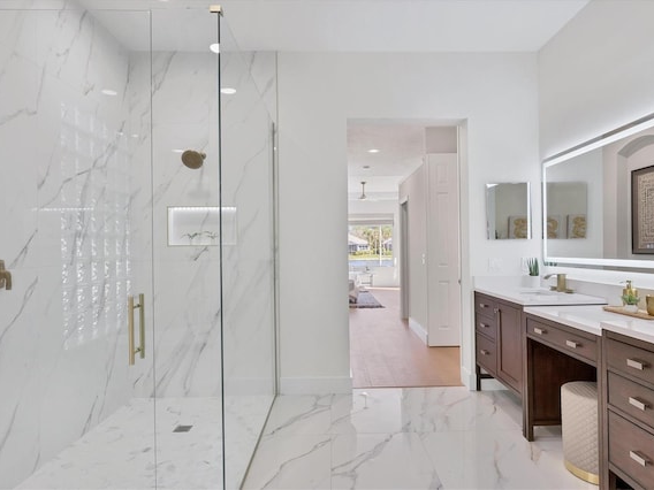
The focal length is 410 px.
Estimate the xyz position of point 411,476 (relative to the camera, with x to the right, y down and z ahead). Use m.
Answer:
(0.45, 1.23, 2.18)

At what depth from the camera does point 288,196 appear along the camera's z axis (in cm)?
348

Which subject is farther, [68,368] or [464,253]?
[464,253]

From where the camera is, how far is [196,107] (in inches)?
73.3

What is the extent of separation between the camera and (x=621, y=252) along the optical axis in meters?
2.49

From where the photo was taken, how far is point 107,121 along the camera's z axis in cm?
209

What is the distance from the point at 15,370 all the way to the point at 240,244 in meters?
1.13

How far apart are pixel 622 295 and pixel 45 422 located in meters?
3.14

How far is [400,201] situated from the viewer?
290 inches

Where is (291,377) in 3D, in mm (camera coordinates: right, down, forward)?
(-289, 1101, 3440)

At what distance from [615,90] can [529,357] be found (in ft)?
5.82

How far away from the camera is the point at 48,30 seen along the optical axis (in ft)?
6.58

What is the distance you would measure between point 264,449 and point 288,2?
9.50ft

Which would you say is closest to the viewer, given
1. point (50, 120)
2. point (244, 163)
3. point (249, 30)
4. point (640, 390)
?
point (640, 390)

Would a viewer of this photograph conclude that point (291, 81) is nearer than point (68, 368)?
No

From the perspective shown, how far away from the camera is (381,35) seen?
3201mm

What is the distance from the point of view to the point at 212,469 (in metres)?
1.86

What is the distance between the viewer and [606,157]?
2.61 metres

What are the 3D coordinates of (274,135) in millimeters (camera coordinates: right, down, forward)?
(-430, -906, 3426)

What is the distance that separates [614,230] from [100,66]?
307 centimetres

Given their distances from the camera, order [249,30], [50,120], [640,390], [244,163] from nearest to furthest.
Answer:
[640,390], [50,120], [244,163], [249,30]

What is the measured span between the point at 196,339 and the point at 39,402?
0.81m

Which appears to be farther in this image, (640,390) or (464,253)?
(464,253)
